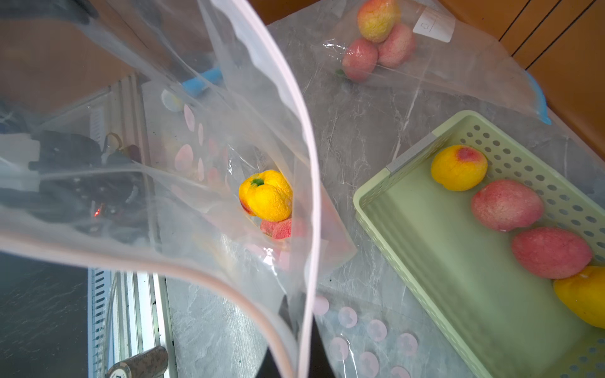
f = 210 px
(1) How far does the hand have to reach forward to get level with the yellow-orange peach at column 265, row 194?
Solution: Approx. 7.1 in
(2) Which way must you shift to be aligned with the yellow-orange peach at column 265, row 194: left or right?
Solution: Left
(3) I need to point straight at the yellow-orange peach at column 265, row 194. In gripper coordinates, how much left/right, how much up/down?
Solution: Left 1.7 in, down 1.8 in
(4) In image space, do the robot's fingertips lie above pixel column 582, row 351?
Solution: Yes
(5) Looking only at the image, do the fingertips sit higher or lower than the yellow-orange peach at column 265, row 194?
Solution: Lower
